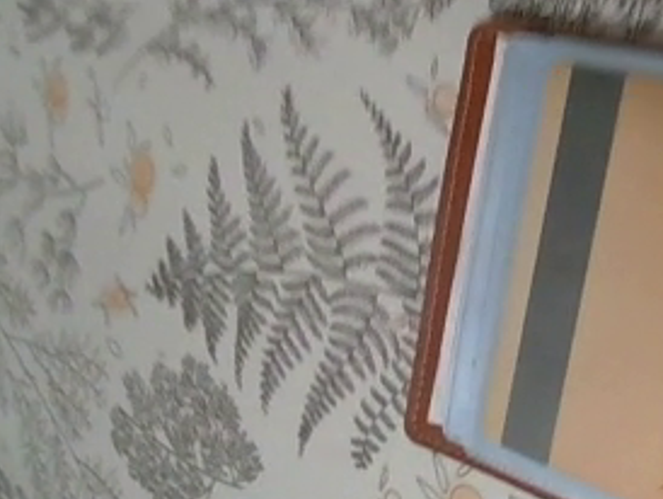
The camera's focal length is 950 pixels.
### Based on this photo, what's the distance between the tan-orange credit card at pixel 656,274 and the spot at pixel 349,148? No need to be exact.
I'd say 10 centimetres.

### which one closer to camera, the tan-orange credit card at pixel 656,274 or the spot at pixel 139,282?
The nearer one is the tan-orange credit card at pixel 656,274.

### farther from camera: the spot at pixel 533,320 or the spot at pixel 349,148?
the spot at pixel 349,148

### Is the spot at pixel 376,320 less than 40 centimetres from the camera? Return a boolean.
True

